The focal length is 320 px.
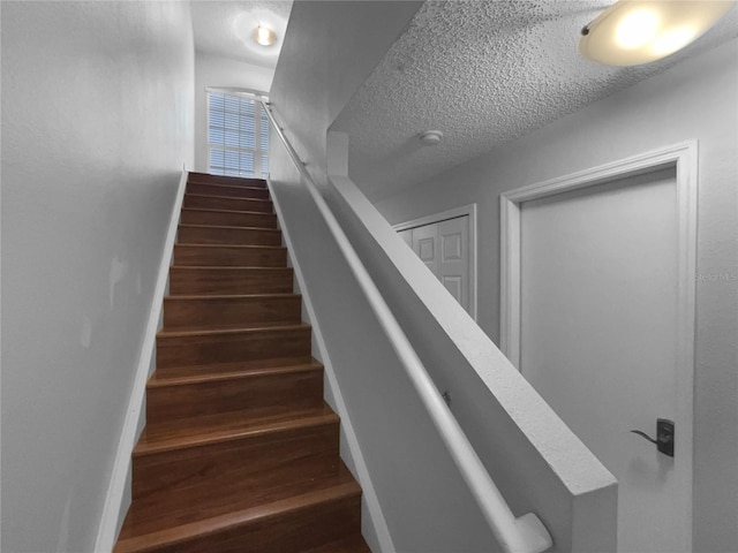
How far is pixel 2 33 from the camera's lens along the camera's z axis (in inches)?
19.0

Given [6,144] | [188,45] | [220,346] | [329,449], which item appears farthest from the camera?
[188,45]

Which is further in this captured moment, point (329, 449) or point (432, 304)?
point (329, 449)

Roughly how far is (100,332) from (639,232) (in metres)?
1.89

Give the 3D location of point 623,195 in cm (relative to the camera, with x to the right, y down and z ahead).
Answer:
(104, -33, 130)

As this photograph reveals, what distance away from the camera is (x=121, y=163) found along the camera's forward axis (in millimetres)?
1076

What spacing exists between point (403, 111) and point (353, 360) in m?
1.01

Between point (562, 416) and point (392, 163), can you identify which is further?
point (392, 163)

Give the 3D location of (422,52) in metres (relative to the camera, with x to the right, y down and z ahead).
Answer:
(0.15, -0.65, 0.92)

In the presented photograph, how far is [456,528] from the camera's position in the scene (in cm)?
74

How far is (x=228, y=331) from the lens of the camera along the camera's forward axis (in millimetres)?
1603

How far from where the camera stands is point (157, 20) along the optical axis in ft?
5.51

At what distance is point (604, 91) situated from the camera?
1233 millimetres

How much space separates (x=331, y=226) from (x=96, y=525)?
1.11 meters

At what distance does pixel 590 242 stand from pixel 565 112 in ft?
1.89

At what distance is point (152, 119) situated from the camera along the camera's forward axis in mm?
1574

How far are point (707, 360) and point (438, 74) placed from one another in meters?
1.26

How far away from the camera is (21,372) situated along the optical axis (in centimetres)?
55

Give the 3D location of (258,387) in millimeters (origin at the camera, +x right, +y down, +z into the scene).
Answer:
(-498, 503, 1447)

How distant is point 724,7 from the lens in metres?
0.69

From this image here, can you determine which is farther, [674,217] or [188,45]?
[188,45]

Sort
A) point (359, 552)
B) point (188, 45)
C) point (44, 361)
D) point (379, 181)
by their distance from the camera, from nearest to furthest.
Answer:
point (44, 361)
point (359, 552)
point (379, 181)
point (188, 45)

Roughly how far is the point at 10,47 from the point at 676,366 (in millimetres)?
1861
